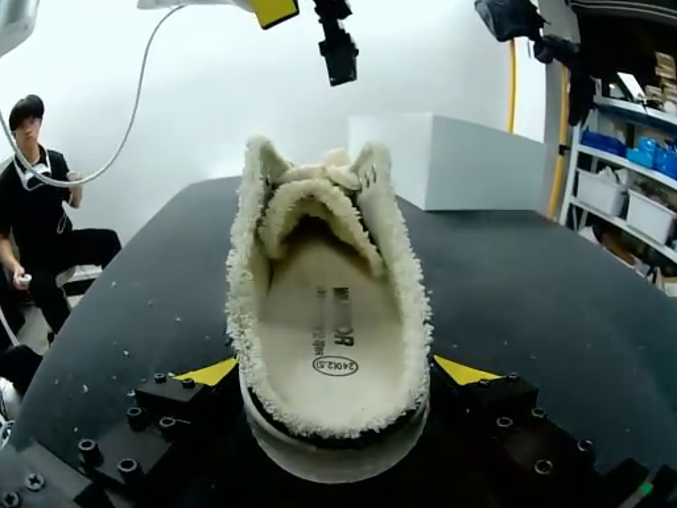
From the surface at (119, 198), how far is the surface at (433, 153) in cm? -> 164cm.
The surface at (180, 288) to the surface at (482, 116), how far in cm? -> 182cm.
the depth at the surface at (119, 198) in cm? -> 121cm.
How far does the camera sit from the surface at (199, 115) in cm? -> 114cm.
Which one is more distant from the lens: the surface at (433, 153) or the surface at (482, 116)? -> The surface at (482, 116).
